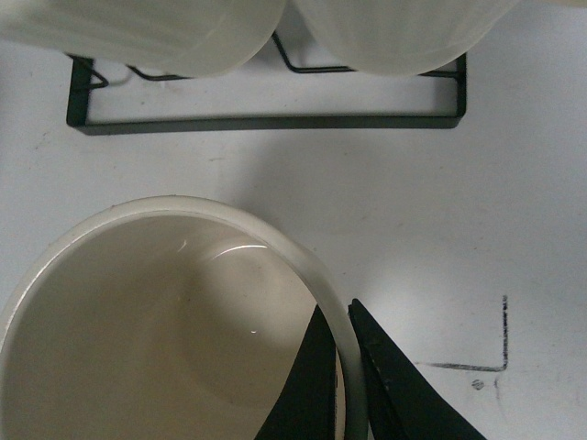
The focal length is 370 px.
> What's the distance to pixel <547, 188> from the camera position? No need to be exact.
181 mm
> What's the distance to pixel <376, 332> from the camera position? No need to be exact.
82 mm
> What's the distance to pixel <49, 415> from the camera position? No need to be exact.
98 mm
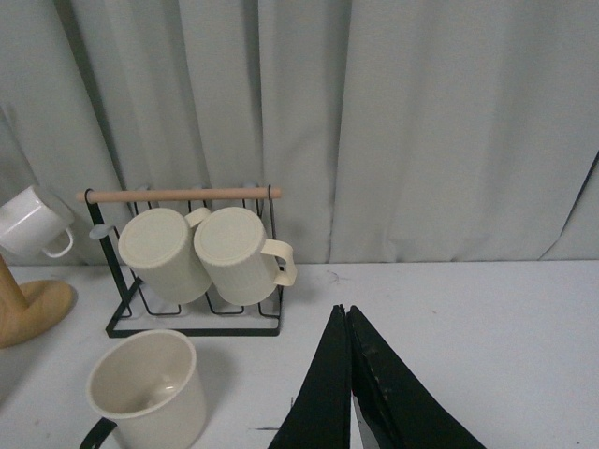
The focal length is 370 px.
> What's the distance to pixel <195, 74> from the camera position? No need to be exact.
411 mm
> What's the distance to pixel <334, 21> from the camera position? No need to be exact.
393 mm
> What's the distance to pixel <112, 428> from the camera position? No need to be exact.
298 mm
